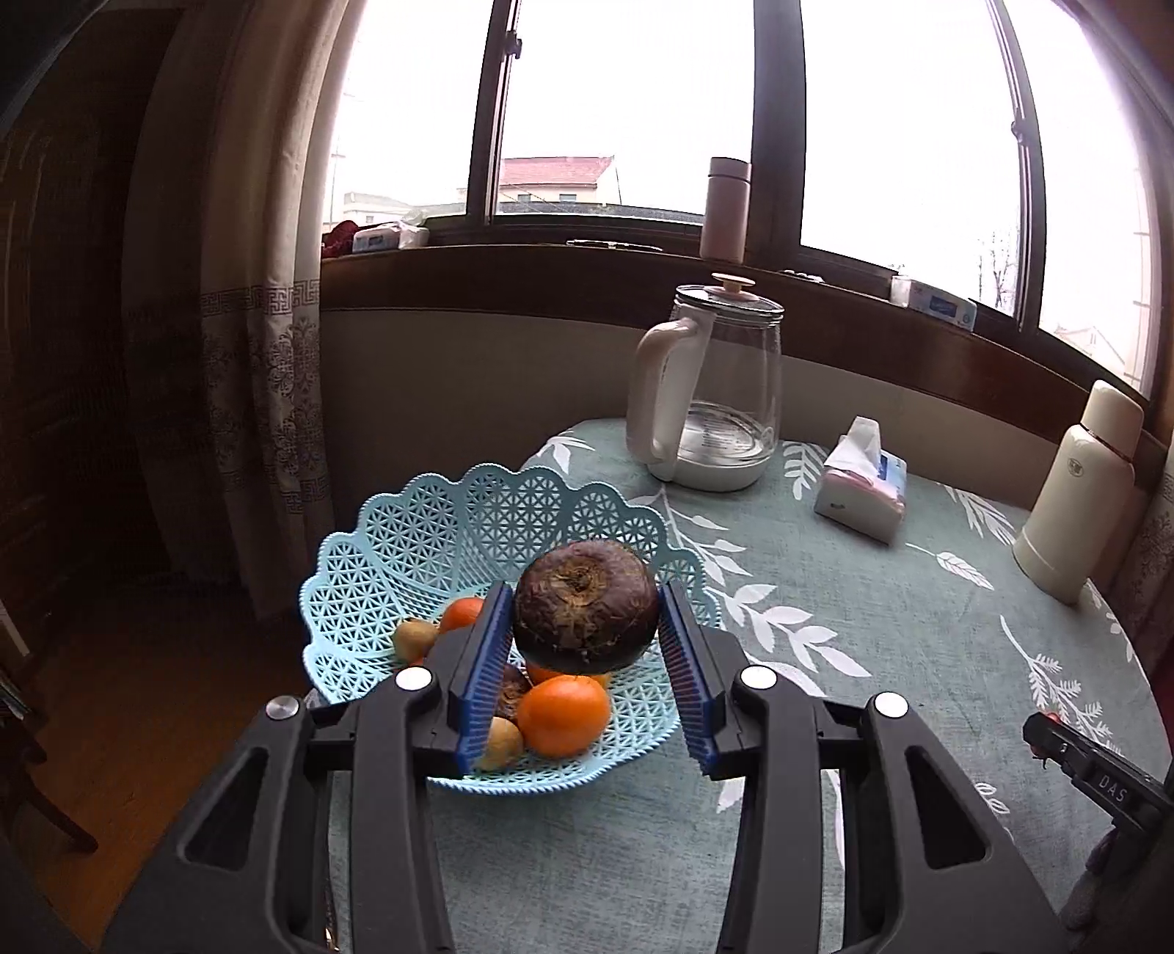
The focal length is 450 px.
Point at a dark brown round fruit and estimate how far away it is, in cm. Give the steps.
Pixel: (585, 601)
Edge pixels: (513, 607), (658, 607)
Size in the image = 658 - 513 = 145 px
Actual size ~ 3.8 cm
Depth = focal length * actual size / size in the image = 450 * 3.8 / 145 = 11.8 cm
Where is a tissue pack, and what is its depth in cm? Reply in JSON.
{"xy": [862, 485], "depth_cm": 37.6}
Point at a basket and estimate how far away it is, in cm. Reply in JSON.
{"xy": [430, 544], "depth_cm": 28.2}
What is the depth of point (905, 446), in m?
0.562
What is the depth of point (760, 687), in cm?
7.3
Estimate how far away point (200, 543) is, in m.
1.024
